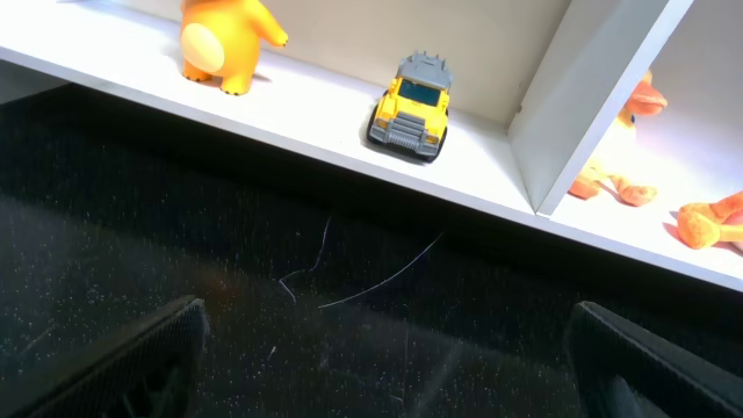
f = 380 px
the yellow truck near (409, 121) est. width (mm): 52
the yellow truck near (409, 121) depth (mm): 291
